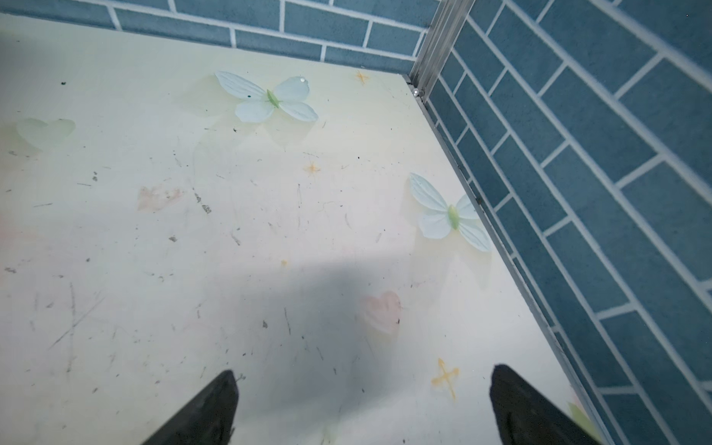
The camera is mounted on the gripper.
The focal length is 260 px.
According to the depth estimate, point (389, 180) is 29.0 centimeters from the camera.
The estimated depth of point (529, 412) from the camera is 6.9 centimeters.
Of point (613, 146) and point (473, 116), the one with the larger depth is point (473, 116).
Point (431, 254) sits 25.2 centimeters from the camera.
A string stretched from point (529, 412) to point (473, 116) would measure 39.4 centimeters.
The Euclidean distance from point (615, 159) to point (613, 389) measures 20.9 centimeters.
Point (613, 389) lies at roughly 24.2 centimeters from the camera.
